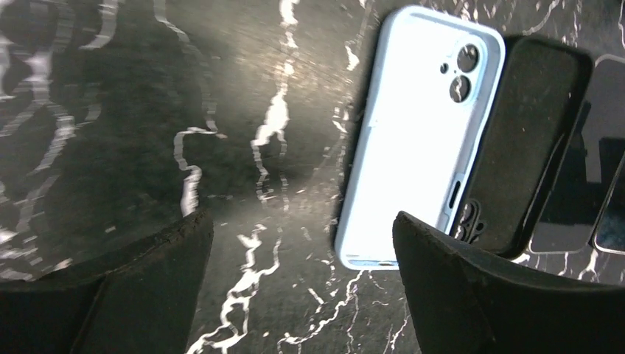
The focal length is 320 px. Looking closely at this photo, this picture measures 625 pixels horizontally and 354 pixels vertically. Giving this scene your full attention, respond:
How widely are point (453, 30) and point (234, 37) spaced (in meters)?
0.12

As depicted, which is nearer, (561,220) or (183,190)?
(183,190)

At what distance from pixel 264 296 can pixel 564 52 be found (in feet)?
0.81

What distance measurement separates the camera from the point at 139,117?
0.483 ft

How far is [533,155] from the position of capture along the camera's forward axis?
0.22 meters

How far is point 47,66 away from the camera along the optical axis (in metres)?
0.13

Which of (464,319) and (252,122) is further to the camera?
(252,122)

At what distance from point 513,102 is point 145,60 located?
21.3 centimetres

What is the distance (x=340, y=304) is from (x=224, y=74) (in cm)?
16.4

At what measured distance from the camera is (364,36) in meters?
0.17

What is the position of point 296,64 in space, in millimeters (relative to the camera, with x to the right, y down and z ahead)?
(-5, -58, 160)

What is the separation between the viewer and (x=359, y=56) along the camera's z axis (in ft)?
0.55

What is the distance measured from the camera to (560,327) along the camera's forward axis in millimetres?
53

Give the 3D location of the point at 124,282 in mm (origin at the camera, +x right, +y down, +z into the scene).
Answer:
(-45, 25, 78)

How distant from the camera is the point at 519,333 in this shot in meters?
0.06

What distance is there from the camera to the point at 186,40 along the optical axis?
143mm

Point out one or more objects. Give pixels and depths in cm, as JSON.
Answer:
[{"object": "light blue case", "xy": [416, 141], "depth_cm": 19.2}, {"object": "empty black case", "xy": [523, 147], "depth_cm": 21.6}]

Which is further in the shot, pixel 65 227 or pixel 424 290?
pixel 65 227
